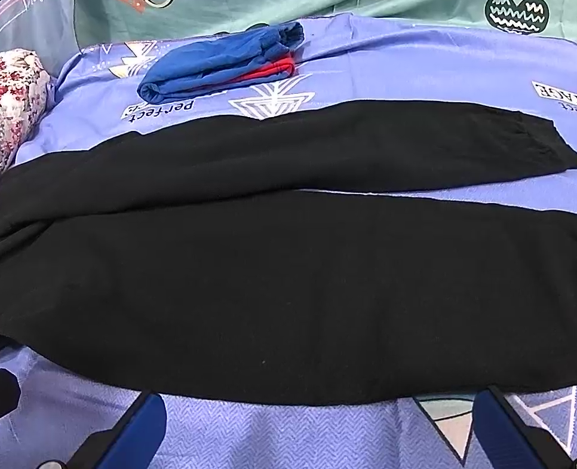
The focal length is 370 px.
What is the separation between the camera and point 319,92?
44.9 centimetres

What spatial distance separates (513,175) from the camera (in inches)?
11.59

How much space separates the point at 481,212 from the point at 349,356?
0.545ft

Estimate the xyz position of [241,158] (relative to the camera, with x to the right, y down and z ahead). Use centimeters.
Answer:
(-4.5, -7.2, 33.7)

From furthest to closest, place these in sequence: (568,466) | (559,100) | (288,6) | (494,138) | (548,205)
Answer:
(288,6), (559,100), (494,138), (548,205), (568,466)

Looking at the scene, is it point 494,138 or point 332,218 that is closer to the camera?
point 332,218

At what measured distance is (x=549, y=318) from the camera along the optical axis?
0.177 meters

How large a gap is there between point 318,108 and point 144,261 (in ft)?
0.863

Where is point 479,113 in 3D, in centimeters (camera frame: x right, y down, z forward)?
(21.6, -14.9, 37.1)

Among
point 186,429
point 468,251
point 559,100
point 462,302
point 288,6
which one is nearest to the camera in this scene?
point 186,429

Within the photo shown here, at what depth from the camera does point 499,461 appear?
0.076 meters

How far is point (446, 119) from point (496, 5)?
18.41 inches

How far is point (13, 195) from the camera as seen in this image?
1.242ft

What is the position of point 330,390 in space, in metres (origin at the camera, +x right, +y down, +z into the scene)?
(0.020, 0.077, 0.169)

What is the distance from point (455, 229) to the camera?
0.250 metres

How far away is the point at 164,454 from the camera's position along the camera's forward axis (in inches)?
5.88

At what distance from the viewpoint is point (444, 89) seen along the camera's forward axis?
1.397 ft

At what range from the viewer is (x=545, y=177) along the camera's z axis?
294mm

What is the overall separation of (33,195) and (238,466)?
397 millimetres

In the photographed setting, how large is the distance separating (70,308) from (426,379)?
24.8 cm

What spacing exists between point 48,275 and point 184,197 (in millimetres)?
144

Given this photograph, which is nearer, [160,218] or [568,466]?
[568,466]
